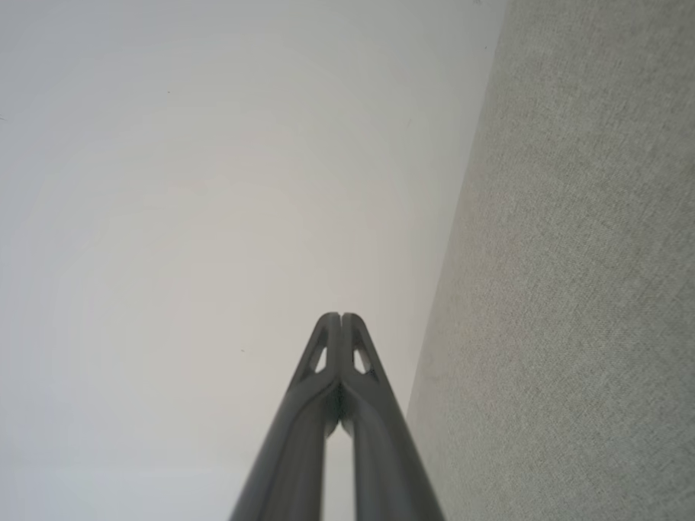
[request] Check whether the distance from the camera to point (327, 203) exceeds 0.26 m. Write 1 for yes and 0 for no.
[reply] 1
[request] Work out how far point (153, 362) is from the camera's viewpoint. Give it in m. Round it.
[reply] 0.71 m.
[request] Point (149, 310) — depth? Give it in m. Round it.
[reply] 0.67 m.
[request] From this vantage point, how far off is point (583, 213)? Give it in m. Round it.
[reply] 0.18 m.
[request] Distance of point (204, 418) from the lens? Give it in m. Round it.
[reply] 0.77 m.
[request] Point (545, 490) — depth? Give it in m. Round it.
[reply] 0.21 m.
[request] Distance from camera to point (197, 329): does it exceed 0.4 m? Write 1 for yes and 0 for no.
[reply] 1
